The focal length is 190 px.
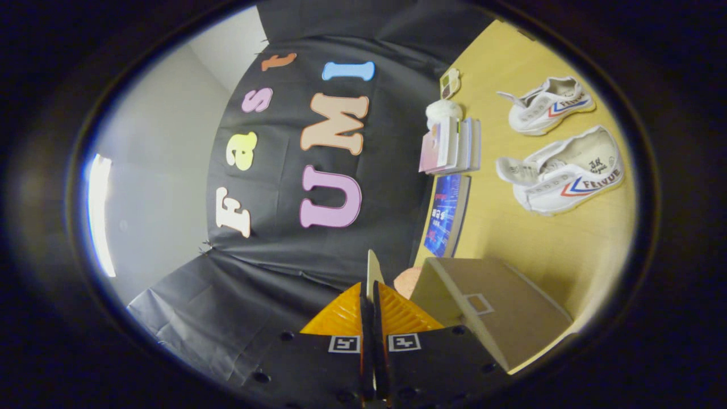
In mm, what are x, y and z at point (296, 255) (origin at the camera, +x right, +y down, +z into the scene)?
(-377, 268, 920)

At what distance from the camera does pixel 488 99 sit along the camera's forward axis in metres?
0.334

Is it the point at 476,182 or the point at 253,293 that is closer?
the point at 476,182

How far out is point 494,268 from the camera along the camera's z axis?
0.238m

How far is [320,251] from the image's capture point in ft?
2.997

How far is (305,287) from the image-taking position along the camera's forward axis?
857 mm

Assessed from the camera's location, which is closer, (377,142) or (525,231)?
(525,231)

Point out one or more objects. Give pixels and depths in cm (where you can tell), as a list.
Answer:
- cardboard storage box [500,318]
- smooth wooden table [511,227]: 27.8 cm

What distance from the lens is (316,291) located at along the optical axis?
84.5 cm

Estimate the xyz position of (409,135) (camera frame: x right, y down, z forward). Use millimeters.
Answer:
(201, -414, 802)

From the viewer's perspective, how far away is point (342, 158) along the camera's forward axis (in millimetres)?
836

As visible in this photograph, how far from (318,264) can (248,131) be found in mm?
952

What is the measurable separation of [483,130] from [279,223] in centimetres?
98.0

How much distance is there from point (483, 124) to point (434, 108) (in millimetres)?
183

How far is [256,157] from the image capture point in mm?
841

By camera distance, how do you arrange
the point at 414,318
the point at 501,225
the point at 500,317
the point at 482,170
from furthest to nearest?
the point at 482,170
the point at 501,225
the point at 500,317
the point at 414,318

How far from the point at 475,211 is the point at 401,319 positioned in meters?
0.419

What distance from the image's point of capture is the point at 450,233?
46.0 cm
